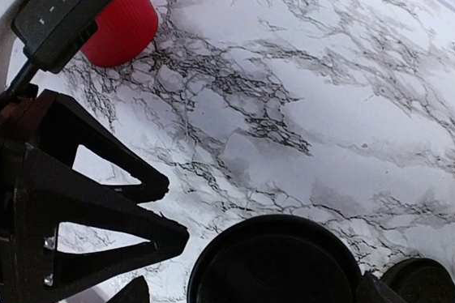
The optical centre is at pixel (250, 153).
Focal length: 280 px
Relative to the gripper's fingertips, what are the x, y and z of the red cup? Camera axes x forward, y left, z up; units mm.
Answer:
160, 129, 189
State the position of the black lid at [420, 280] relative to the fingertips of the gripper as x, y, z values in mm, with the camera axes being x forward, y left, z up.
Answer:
101, -146, -59
